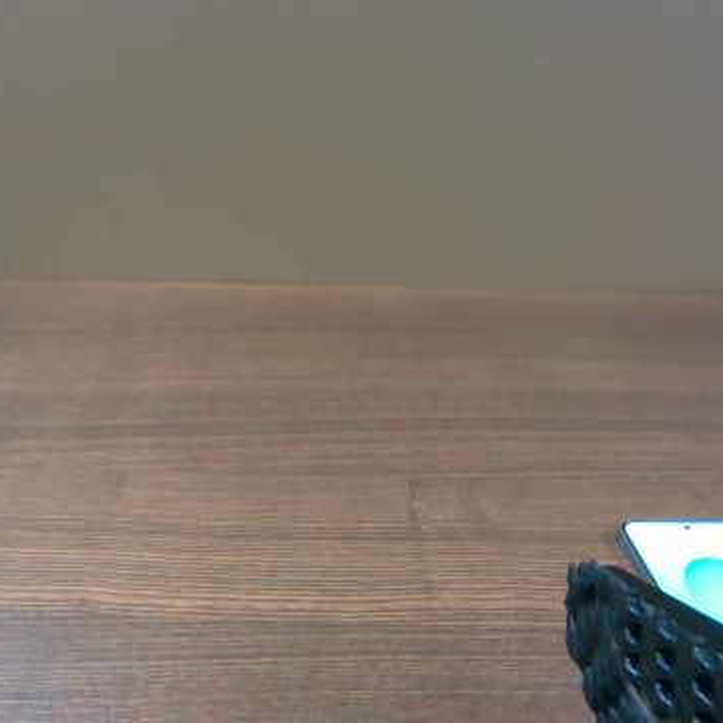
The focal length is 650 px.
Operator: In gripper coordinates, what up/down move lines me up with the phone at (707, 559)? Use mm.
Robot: down by 156
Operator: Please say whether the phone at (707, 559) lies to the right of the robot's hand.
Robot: Yes
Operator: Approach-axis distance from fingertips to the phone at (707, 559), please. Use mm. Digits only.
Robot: 175
